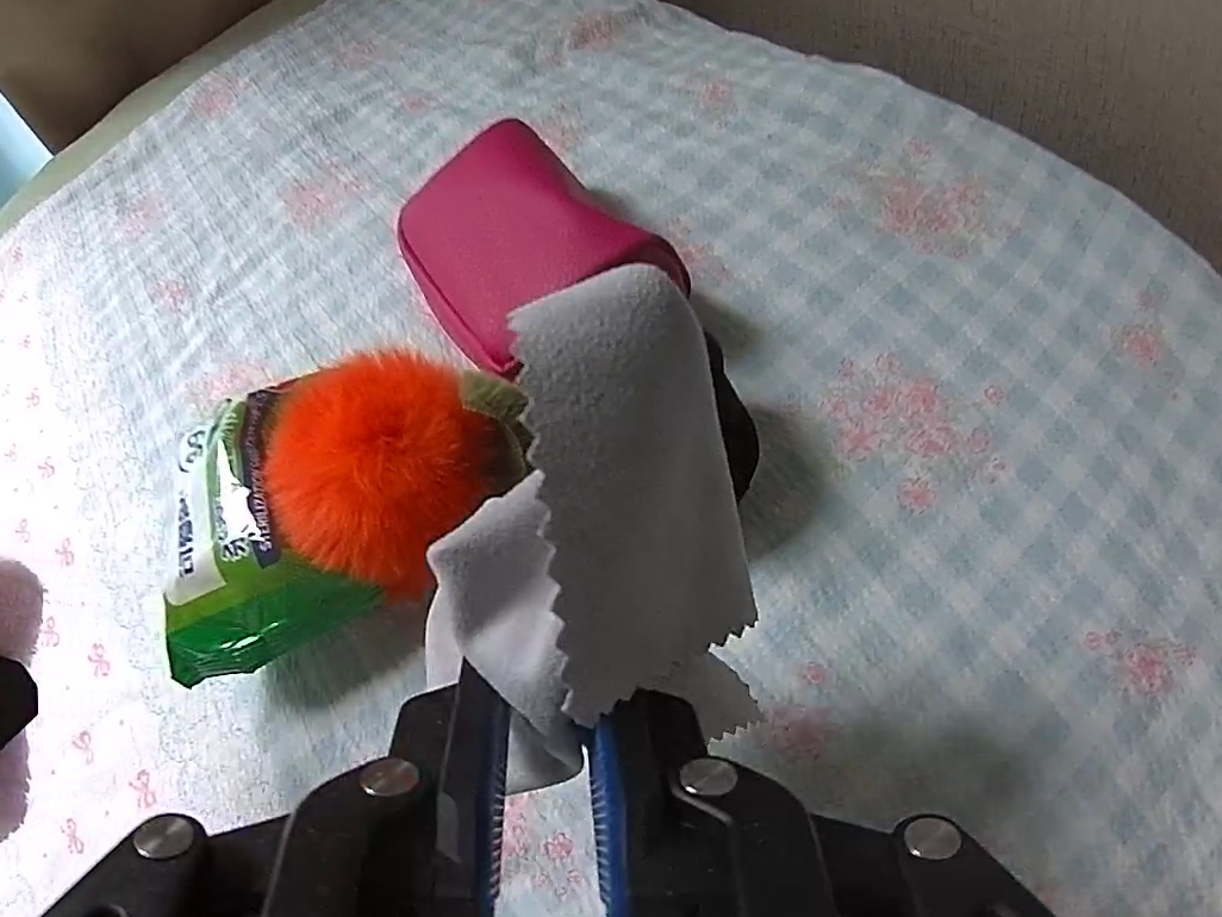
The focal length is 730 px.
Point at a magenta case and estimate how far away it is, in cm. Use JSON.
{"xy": [516, 245], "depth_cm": 23.3}
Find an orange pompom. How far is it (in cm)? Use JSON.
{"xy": [373, 460], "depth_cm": 19.6}
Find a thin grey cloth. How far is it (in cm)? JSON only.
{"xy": [635, 472], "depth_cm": 8.6}
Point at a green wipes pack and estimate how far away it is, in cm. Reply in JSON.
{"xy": [254, 579], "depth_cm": 19.9}
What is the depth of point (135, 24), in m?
0.524
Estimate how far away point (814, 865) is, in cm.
5.9
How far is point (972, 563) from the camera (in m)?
0.182
